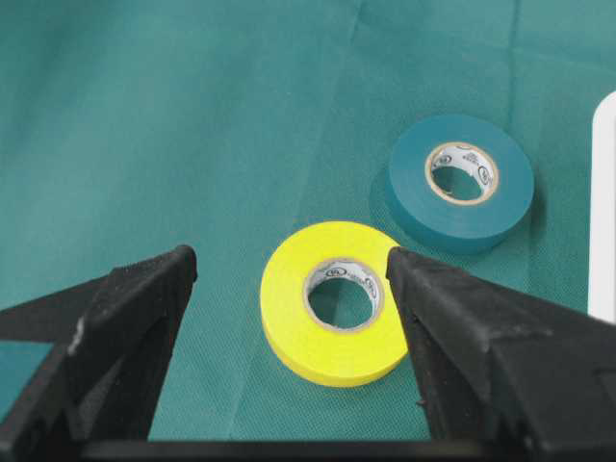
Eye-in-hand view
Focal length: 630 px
Operator: Measure the straight-line distance from pixel (376, 153) to pixel (394, 228). Give it in centimetres.
Robot: My estimate is 4.6 centimeters.
Operator: How far off is pixel (190, 333) from whoever took this picture in centimetres?
Robot: That's 28.9 centimeters.
Operator: How far are pixel (243, 201) and pixel (264, 234) from each other in centimetres?
Robot: Looks like 2.2 centimeters.
